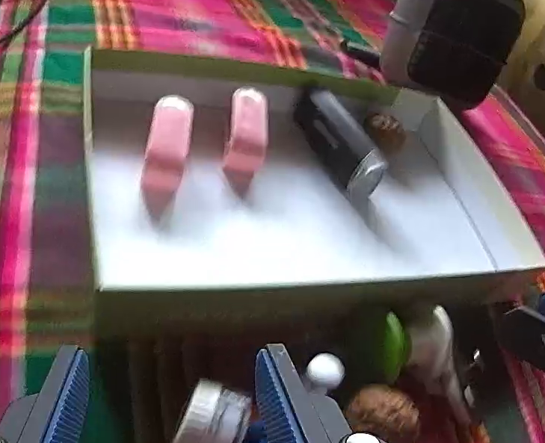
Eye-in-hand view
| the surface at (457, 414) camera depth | 7 in |
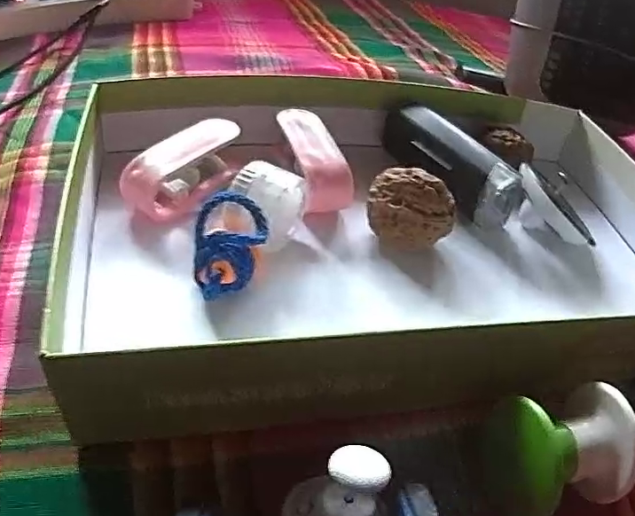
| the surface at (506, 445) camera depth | 5 in |
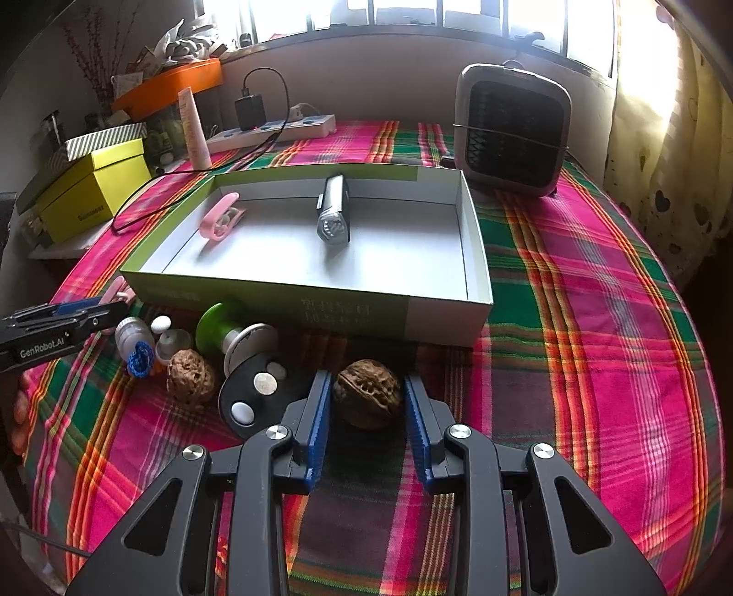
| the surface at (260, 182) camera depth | 9 in |
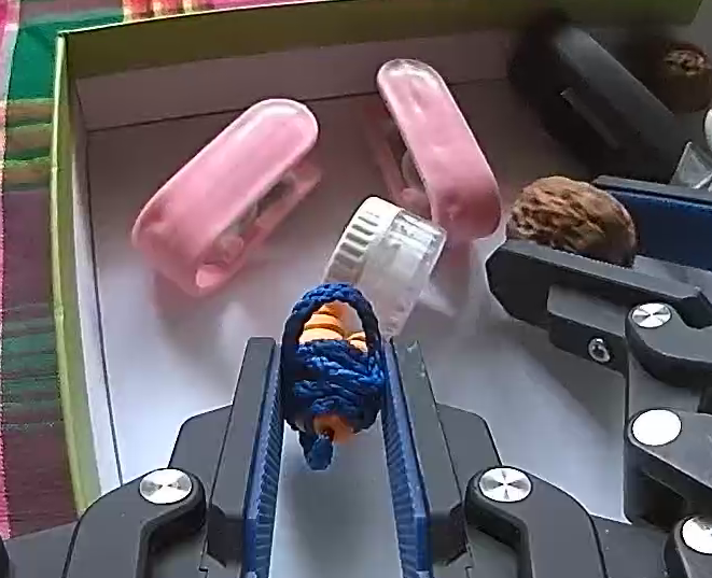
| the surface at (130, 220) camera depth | 6 in |
